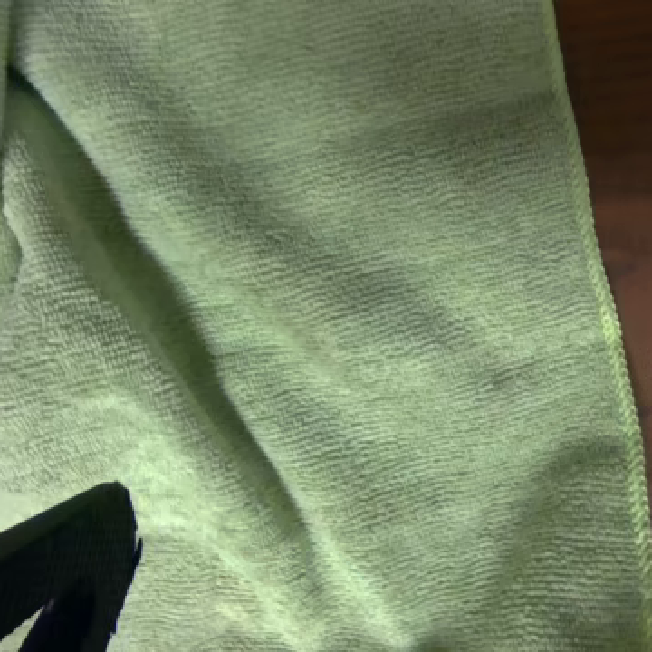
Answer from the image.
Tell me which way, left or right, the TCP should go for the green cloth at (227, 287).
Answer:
left
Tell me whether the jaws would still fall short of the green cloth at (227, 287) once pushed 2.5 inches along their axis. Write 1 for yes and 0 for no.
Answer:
1
